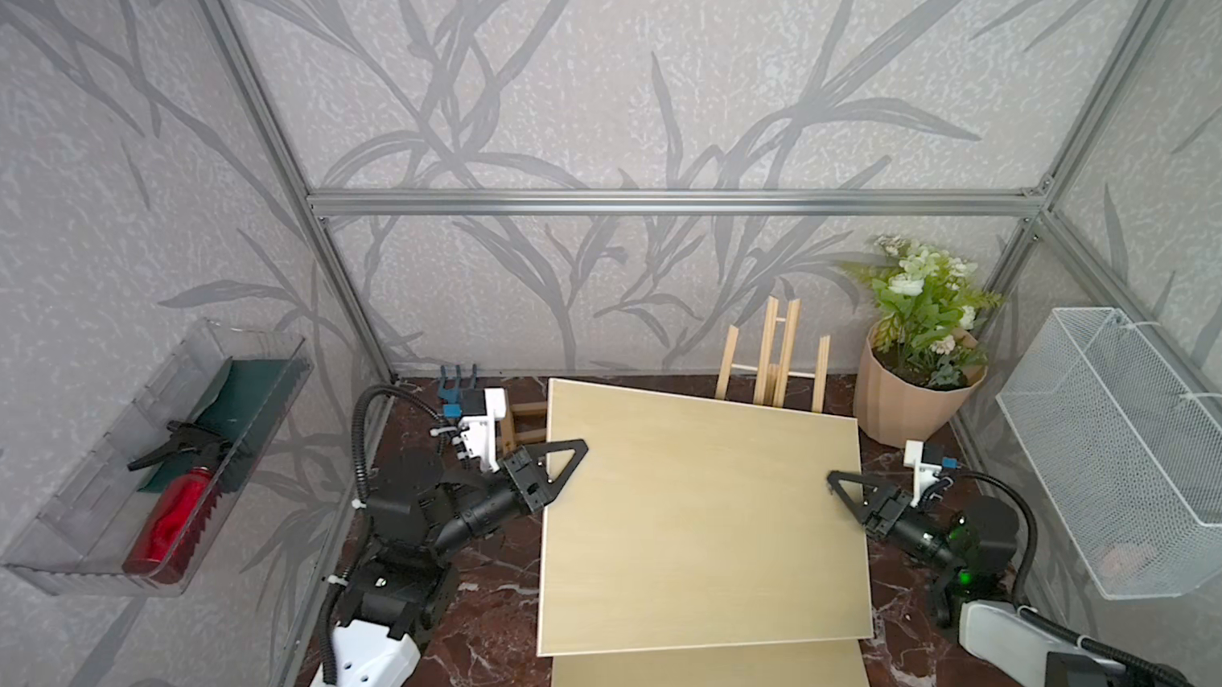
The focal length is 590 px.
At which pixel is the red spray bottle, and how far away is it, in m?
(163, 542), 0.570 m
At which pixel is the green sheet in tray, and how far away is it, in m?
(250, 411), 0.685 m
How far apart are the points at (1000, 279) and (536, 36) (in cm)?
87.1
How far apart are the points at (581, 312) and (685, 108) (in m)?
0.42
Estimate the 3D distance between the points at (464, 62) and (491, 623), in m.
0.81
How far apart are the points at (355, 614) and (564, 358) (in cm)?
81.1
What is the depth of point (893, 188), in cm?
96.7
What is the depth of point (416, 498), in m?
0.50
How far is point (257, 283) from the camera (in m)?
0.88
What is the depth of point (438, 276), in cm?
109.1
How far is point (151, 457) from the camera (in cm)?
64.1
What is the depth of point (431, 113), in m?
0.87
